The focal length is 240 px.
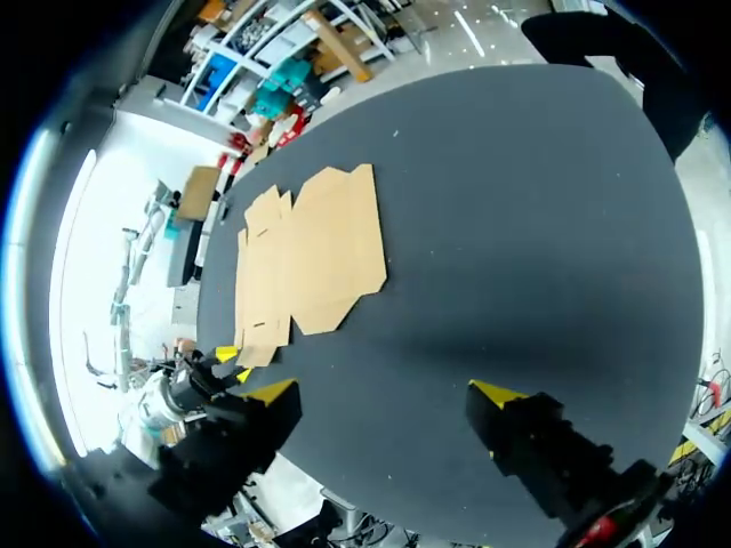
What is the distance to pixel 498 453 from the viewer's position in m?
0.065

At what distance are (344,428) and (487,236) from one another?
28.9cm

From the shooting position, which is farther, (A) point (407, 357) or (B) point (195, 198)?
(B) point (195, 198)

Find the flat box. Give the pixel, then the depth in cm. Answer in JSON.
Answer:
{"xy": [308, 258], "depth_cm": 35.2}

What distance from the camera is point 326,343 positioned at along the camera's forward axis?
1.026 feet

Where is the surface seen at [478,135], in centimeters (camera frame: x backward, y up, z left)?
(-22.9, 19.3, -11.7)

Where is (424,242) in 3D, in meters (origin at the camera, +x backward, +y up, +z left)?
(-0.254, 0.055, -0.045)

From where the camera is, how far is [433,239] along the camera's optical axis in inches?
9.78

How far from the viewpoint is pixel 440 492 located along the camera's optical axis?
7.82 inches

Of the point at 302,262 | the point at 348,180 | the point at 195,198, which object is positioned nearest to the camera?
the point at 348,180

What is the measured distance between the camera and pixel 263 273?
1.398 ft

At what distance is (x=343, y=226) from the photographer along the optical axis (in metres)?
0.320

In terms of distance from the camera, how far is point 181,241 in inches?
47.13

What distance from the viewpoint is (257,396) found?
8.3 centimetres

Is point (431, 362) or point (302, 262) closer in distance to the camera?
point (431, 362)

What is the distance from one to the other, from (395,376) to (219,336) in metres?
0.542

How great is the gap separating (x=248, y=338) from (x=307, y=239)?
0.252m

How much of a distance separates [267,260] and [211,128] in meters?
3.557
